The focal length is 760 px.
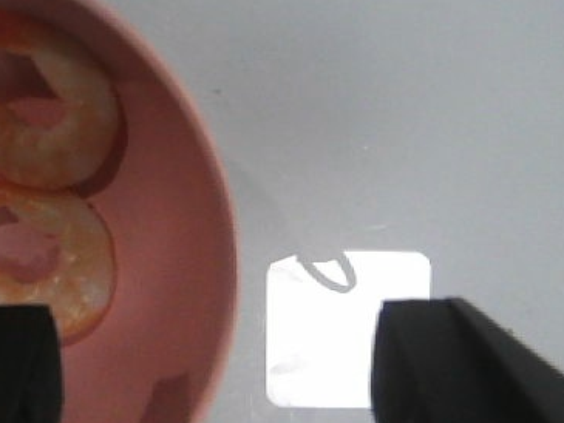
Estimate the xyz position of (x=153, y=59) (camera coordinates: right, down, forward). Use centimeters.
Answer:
(-2.6, -3.1, 15.1)

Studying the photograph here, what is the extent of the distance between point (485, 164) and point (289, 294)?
6.7 centimetres

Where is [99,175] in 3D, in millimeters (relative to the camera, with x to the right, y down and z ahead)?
(-49, -10, 199)

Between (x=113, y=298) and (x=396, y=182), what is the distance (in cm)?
8.6

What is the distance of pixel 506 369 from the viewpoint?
0.09m

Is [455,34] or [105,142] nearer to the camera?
[105,142]

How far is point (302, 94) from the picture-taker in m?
0.22

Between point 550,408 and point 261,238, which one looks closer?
point 550,408

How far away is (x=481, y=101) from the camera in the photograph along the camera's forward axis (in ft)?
0.72

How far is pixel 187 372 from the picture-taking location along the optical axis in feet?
0.55

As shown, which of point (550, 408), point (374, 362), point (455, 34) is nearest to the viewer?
point (550, 408)

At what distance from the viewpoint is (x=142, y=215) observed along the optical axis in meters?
0.20

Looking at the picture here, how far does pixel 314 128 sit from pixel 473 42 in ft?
0.17

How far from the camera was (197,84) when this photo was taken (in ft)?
0.70

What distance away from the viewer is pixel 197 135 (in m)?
0.15

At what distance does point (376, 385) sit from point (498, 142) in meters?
0.12

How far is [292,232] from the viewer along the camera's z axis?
0.22 meters

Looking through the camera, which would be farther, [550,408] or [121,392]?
[121,392]

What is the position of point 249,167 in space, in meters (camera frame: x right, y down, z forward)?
(-0.009, -0.013, 0.217)

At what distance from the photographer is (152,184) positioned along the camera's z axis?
0.19 metres

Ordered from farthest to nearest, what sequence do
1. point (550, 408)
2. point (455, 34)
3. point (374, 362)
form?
point (455, 34) → point (374, 362) → point (550, 408)

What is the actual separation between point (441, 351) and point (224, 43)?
131 millimetres

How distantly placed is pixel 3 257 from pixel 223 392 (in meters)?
0.07
